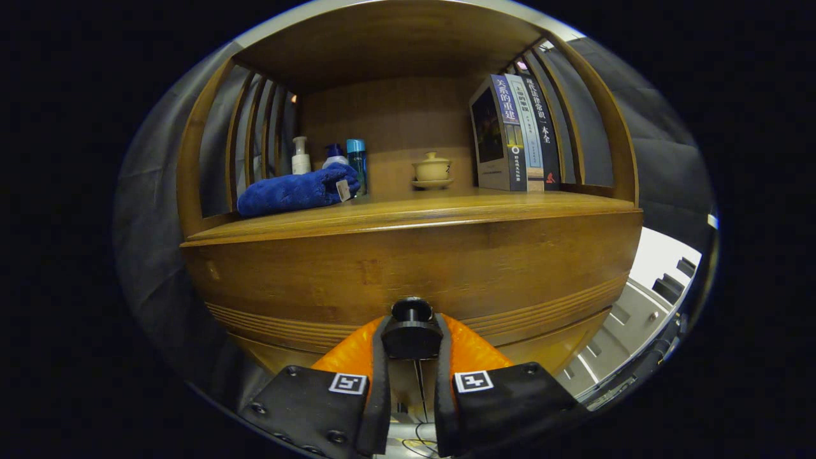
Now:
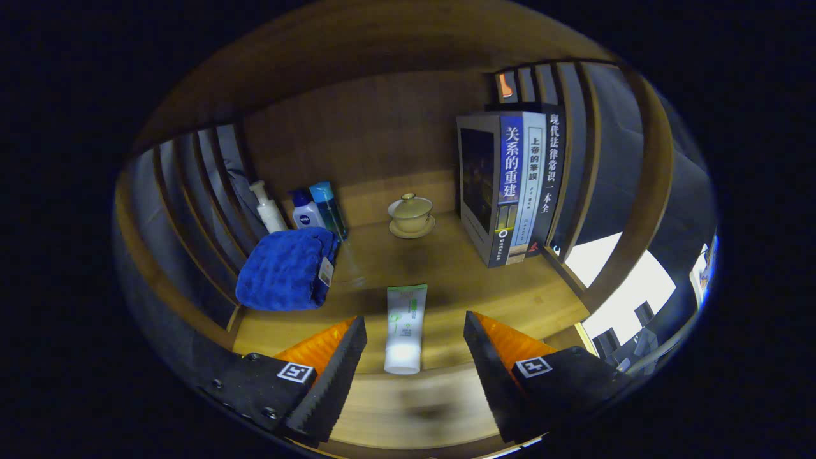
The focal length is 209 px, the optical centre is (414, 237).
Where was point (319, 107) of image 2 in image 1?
[366, 94]
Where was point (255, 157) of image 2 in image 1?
[305, 124]
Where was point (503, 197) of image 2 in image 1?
[506, 118]
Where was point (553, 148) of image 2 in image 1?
[535, 97]
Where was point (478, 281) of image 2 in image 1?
[501, 193]
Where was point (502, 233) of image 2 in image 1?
[515, 149]
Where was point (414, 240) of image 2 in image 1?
[433, 190]
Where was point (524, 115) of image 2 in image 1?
[506, 75]
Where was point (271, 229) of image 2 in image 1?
[298, 178]
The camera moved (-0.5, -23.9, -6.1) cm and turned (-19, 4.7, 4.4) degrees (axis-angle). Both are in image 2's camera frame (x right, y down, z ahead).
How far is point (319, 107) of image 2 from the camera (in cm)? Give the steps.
Match in image 1: (366, 94)
Lens distortion: too large to triangulate
Estimated depth ≈ 29.8 cm
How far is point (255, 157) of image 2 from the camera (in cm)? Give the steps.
Match in image 1: (305, 124)
Lens distortion: too large to triangulate
Estimated depth ≈ 32.7 cm
